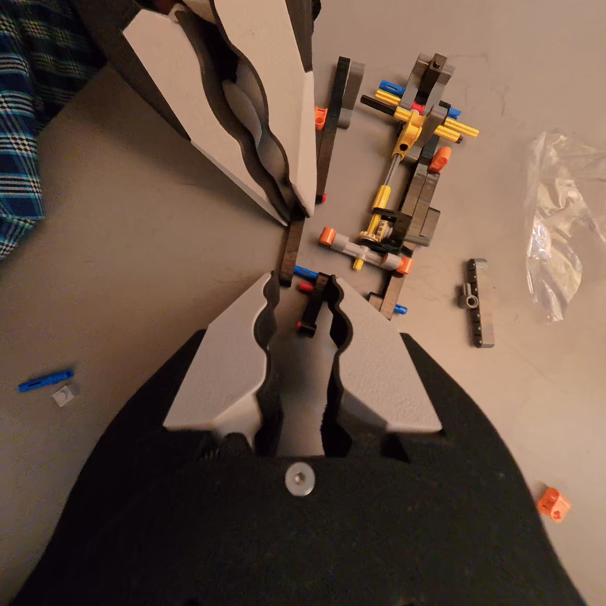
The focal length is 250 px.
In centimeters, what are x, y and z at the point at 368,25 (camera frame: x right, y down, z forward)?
(4.6, -19.7, 18.1)

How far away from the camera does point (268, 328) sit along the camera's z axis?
0.343 feet

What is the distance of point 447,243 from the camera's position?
16.4cm

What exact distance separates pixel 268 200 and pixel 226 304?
6.4 cm

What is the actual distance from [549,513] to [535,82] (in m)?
0.281

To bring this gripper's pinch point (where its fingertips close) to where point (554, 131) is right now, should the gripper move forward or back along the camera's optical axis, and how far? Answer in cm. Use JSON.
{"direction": "forward", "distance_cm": 2.7}

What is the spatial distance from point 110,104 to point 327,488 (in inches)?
9.17

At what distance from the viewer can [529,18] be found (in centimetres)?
19.0

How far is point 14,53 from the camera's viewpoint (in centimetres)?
13.0

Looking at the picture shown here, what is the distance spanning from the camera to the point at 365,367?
7.8 cm

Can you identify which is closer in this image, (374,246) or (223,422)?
(223,422)

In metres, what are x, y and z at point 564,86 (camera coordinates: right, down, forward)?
(0.190, -0.157, 0.185)

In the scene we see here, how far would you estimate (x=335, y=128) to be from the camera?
0.536 feet

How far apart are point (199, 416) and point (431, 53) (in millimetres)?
266

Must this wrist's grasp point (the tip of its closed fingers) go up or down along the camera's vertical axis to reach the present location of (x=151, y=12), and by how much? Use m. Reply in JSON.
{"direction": "up", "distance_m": 0.095}

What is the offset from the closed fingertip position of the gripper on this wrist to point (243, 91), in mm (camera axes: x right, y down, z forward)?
(-40, -126, 16)

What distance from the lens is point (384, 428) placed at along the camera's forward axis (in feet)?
0.206

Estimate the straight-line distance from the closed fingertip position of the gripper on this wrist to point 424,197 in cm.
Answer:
9.1

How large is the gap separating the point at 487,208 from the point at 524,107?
0.084 metres

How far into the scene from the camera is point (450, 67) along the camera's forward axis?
0.523 feet

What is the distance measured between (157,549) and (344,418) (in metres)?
0.048

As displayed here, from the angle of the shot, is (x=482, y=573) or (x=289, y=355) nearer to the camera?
(x=482, y=573)

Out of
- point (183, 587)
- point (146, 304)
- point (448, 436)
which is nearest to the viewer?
point (183, 587)

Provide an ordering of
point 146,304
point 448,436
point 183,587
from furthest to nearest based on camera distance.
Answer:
1. point 146,304
2. point 448,436
3. point 183,587

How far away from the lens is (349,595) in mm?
37

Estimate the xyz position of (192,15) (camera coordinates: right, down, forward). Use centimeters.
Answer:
(-4.5, -11.7, 10.4)
